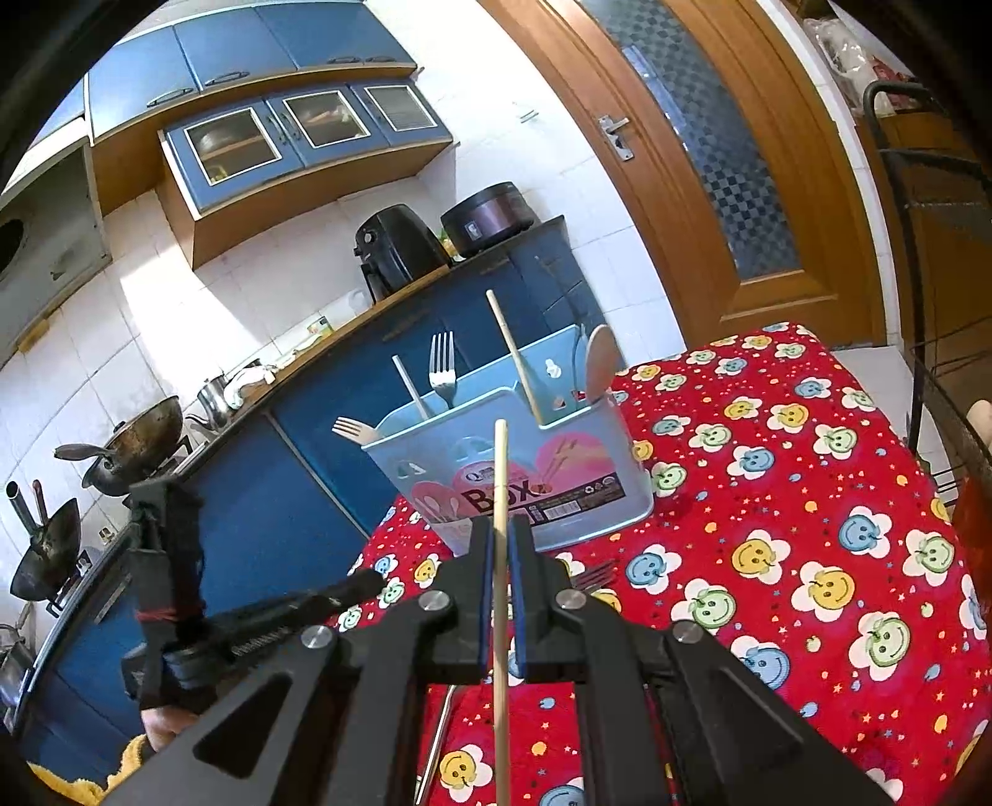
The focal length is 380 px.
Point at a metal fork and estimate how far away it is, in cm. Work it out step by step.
Pixel: (442, 366)
Edges: (439, 333), (445, 402)
Size in the image = √((445 - 439)² + (402 - 333)²) = 69 px
Physical size ≈ 5.9 cm
Depth = focal length · physical size / size in the image = 380 · 5.9 / 69 = 32.5 cm
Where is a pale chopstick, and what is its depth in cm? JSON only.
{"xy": [411, 388], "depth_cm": 32.4}
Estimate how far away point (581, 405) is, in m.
0.29
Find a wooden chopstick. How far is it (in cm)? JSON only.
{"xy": [516, 359], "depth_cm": 28.1}
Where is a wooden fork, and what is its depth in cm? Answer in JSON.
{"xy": [352, 429], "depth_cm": 30.7}
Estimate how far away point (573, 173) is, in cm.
117.0
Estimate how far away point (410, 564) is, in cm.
38.2
